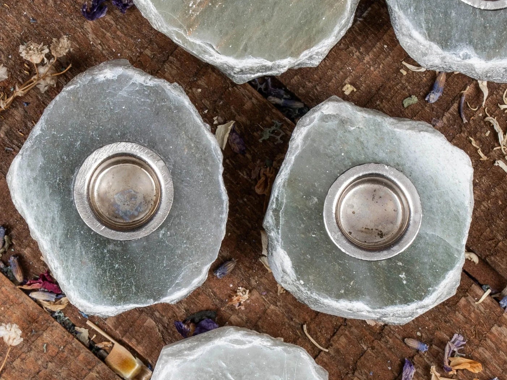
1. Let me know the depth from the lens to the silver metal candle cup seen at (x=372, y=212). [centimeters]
Approximately 33.9 cm.
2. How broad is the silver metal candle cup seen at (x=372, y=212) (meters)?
Approximately 0.030 m.
